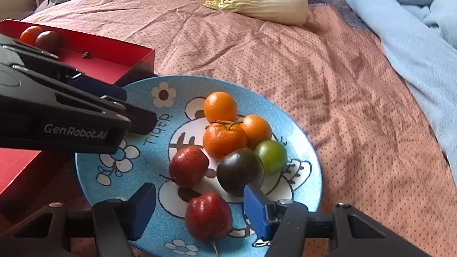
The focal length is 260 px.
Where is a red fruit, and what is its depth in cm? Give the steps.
Location: (208, 217)
Edges: (188, 232), (227, 203)
Size in pixels = sqrt((227 - 188)**2 + (232 - 203)**2) = 49 px
Physical size ~ 3.3 cm
Depth = focal length * physical size / size in pixels = 260 * 3.3 / 49 = 17.5 cm
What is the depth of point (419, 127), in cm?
29.3
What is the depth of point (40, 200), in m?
0.17
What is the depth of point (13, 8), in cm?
102.6
